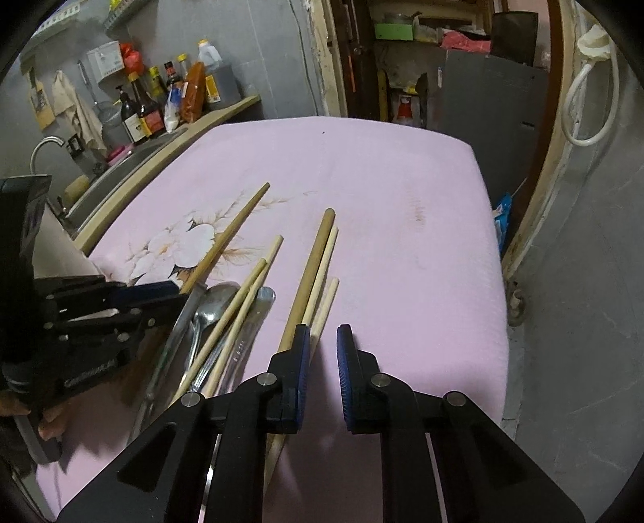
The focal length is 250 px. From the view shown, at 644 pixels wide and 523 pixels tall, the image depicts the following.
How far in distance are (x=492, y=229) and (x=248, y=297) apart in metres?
0.199

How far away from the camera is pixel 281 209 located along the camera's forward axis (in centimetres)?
21.5

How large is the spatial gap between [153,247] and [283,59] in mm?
646

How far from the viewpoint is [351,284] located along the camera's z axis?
155 mm

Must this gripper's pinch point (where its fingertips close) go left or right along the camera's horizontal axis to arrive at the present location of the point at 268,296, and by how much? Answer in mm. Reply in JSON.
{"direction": "left", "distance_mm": 34}

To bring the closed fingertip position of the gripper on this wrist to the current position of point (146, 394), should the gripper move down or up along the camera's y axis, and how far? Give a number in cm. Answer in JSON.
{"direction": "down", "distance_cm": 4.8}

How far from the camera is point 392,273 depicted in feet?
0.506

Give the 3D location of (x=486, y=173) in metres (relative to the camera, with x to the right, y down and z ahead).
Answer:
(0.777, -0.445, 0.901)

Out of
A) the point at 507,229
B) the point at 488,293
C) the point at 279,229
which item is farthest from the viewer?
the point at 507,229

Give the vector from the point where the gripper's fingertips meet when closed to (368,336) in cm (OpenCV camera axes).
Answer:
(2.6, 0.1, 0.2)

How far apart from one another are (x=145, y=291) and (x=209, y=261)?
0.059 metres

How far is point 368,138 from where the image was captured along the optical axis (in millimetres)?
278

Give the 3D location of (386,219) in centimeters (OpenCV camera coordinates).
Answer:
(5.2, -3.8, 18.5)

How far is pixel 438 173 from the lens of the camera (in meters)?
0.217

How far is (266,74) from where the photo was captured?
56.1 cm

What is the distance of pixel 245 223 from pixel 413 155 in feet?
0.639

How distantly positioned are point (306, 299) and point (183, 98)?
768 millimetres

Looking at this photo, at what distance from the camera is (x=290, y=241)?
7.40 inches

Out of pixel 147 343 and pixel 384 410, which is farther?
pixel 147 343

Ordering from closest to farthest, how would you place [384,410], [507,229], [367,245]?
[384,410] → [367,245] → [507,229]

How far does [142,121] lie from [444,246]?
0.890m

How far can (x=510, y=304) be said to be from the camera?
78.7 cm

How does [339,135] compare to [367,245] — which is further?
[339,135]

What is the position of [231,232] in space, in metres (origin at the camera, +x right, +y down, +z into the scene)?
(-0.077, -0.032, 0.207)

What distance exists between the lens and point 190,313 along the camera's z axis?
6.02 inches

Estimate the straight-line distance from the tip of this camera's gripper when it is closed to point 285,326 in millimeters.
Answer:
27
